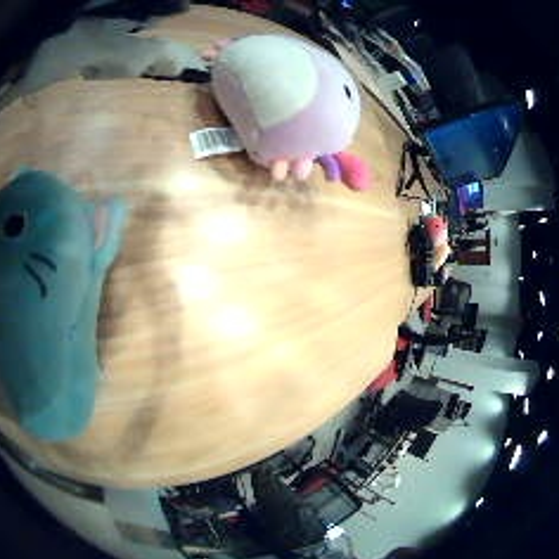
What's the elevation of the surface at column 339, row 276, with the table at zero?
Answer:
0.0 centimetres
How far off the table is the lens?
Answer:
13.1 centimetres
